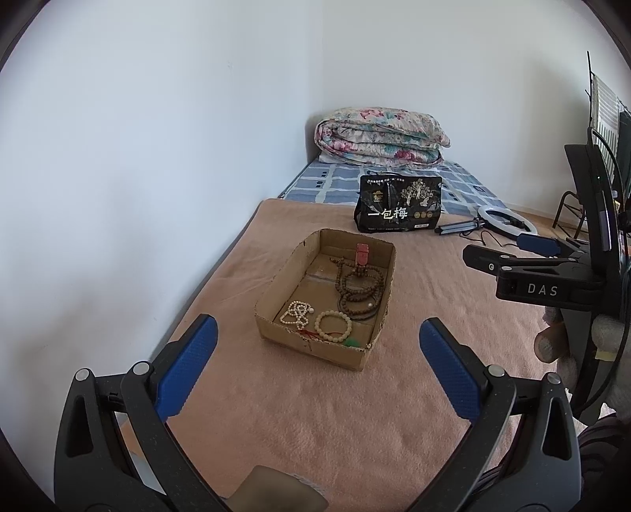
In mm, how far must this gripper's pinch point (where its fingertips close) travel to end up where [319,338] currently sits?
240

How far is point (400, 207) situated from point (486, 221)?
33.9cm

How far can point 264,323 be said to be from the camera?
31.1 centimetres

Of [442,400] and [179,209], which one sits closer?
[442,400]

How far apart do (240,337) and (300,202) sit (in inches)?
19.65

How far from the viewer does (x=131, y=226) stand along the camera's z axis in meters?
0.274

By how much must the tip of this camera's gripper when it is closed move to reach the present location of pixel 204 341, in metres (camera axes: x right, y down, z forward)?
(-0.051, 0.008, -0.033)

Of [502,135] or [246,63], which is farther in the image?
[502,135]

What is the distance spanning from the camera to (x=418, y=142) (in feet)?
3.722

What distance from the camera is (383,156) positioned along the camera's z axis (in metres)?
1.211

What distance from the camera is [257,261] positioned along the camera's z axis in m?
0.517

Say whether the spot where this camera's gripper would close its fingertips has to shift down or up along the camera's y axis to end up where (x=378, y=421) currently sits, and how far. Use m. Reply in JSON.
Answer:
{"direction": "down", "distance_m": 0.183}

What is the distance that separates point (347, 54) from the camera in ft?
4.225

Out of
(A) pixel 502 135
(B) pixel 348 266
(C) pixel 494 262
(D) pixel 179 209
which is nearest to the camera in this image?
(C) pixel 494 262

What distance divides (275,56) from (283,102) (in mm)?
198

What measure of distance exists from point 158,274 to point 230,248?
0.247 meters

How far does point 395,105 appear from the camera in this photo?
1.442m

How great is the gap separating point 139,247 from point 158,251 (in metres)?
0.045

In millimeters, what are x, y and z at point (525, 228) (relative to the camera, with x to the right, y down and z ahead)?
(771, -73, 650)

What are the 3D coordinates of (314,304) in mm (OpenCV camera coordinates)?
(-4, 97, 410)

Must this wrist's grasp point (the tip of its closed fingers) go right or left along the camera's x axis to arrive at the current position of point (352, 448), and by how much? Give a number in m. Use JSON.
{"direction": "right", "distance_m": 0.043}

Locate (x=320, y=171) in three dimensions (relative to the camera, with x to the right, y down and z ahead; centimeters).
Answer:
(2.0, -37.2, 115.1)

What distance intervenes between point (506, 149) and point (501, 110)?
1.080 ft

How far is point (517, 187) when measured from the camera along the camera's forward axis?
149.9 centimetres

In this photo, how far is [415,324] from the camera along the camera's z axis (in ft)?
1.209

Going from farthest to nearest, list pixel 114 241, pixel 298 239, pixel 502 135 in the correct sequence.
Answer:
pixel 502 135
pixel 298 239
pixel 114 241

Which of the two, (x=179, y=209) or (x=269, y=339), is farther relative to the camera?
(x=179, y=209)
